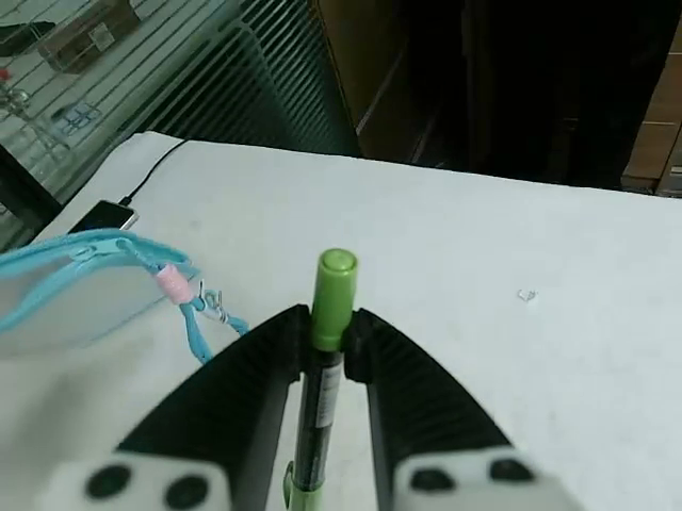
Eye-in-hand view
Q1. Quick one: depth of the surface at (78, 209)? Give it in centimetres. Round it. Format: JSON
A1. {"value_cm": 68}

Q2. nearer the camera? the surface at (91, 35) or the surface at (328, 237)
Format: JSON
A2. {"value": "surface at (328, 237)"}

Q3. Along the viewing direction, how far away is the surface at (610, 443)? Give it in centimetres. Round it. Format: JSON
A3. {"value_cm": 36}

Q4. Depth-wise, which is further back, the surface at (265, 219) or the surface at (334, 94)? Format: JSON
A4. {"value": "surface at (334, 94)"}

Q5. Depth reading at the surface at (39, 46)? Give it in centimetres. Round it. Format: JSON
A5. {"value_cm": 64}

